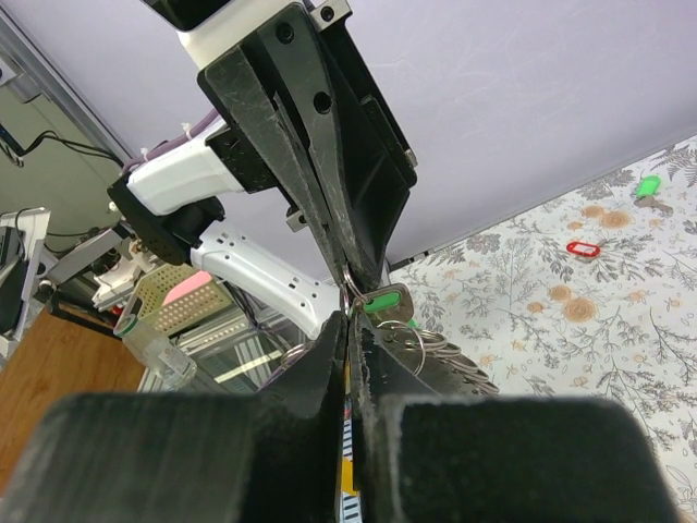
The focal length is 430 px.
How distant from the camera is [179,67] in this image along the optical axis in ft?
2.050

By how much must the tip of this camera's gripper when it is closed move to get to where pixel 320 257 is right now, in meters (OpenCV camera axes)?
(-0.062, -0.036, 0.701)

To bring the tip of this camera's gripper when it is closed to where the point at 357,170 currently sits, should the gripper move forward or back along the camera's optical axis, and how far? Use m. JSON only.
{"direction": "forward", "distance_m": 0.052}

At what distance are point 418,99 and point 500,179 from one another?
0.219 meters

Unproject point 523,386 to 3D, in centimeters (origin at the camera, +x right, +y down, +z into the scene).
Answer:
(20.7, 14.5, 51.3)

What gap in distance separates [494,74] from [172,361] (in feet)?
2.491

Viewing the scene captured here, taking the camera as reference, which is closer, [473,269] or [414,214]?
[473,269]

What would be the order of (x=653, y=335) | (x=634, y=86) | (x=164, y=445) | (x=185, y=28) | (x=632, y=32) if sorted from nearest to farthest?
1. (x=164, y=445)
2. (x=185, y=28)
3. (x=653, y=335)
4. (x=632, y=32)
5. (x=634, y=86)

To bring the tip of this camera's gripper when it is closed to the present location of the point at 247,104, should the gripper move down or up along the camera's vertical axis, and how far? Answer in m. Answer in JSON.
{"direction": "up", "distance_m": 0.090}

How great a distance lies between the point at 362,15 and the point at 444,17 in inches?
4.85

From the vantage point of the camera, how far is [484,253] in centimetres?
71.7

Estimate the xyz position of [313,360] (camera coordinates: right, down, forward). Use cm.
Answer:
(-0.9, 2.1, 9.8)

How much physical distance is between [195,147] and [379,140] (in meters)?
0.227

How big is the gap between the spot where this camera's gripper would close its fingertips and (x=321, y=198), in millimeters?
54

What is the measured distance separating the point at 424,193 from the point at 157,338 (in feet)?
1.857

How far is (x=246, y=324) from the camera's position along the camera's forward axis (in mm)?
892

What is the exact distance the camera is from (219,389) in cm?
80.3

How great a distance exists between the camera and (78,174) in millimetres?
2162

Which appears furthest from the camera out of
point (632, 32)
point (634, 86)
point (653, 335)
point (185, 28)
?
point (634, 86)

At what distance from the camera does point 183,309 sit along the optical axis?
0.975 metres

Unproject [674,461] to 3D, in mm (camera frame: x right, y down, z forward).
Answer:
(299, 181, 391)

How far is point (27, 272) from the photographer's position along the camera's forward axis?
53.8 cm

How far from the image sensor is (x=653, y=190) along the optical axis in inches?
25.24

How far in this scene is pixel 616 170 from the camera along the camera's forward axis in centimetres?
71.4

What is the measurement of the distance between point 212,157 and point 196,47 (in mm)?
183

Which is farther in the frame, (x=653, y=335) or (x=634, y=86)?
(x=634, y=86)

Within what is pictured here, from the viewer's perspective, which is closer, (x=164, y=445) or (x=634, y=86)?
(x=164, y=445)
